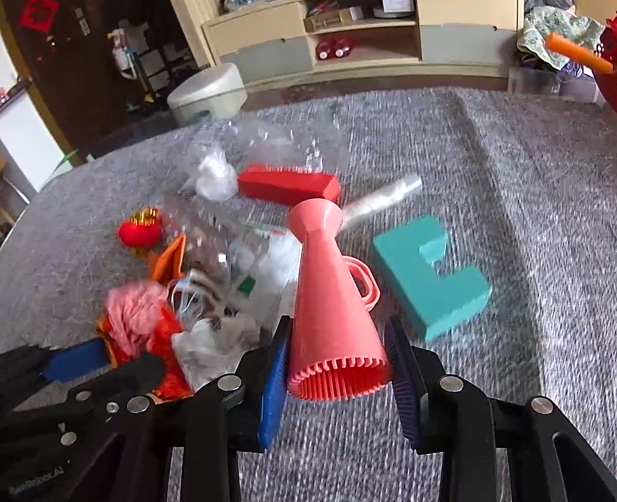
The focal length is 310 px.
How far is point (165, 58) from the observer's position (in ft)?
5.30

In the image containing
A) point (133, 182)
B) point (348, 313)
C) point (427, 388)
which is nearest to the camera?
point (427, 388)

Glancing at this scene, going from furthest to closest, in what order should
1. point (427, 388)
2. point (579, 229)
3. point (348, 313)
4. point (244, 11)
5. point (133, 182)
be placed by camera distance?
point (244, 11)
point (133, 182)
point (579, 229)
point (348, 313)
point (427, 388)

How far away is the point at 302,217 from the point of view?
160mm

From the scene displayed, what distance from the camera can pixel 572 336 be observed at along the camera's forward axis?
0.372 feet

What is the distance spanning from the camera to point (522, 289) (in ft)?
0.45

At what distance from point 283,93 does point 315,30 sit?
1.12 meters

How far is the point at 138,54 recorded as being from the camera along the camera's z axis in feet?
5.21

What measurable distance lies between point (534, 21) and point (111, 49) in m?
2.54

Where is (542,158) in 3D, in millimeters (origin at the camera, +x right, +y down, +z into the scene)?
(192, -78, 196)

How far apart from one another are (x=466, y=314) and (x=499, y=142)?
17.2cm

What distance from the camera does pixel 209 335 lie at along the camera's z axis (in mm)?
141

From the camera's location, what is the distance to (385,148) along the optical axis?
0.25 metres

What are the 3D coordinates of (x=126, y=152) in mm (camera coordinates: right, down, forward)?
(-288, -152, 410)

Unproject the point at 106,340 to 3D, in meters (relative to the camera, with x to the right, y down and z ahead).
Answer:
(-0.120, 0.052, 0.149)

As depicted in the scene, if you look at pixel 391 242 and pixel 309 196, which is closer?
pixel 391 242

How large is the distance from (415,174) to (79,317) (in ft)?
0.97

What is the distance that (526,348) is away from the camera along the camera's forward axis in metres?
0.12

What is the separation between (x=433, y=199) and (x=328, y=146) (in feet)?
0.36

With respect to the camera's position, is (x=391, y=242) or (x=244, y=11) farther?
(x=244, y=11)

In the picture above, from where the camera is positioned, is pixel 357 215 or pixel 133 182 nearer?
pixel 357 215

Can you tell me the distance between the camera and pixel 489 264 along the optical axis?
156mm

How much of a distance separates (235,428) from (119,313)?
0.354ft
